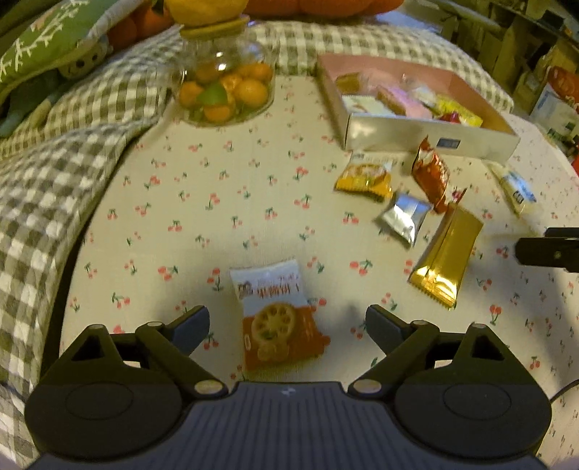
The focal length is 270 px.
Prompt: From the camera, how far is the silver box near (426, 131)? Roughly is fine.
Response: 24 centimetres.

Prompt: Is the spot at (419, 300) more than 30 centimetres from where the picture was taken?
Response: Nope.

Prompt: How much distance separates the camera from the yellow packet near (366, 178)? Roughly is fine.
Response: 23 centimetres.

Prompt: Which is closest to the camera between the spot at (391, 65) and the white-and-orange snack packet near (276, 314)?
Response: The white-and-orange snack packet near (276, 314).

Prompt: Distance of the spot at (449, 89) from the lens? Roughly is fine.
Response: 36 centimetres.

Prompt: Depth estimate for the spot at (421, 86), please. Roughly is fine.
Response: 30 centimetres.

